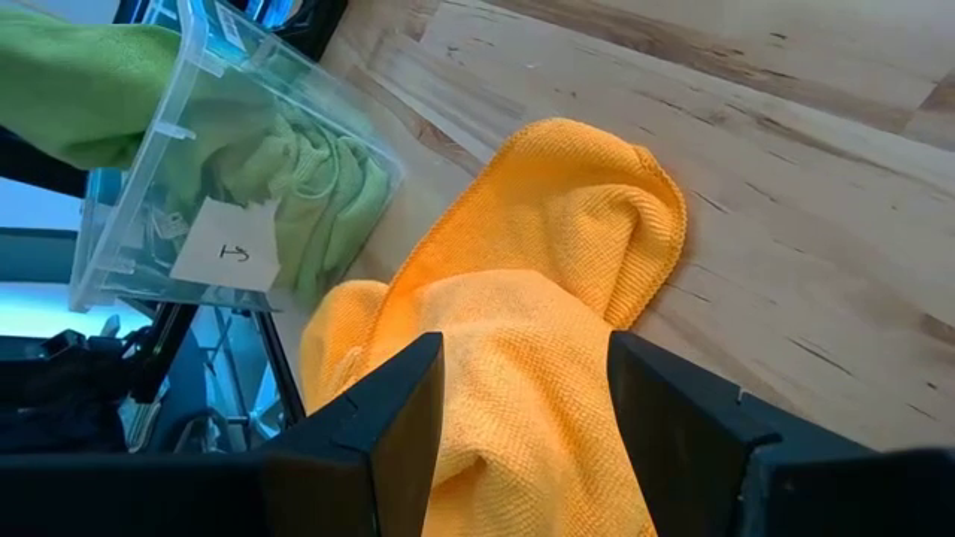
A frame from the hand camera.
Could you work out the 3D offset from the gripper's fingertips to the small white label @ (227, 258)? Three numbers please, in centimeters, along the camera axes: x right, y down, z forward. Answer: (-19.0, -2.6, 22.3)
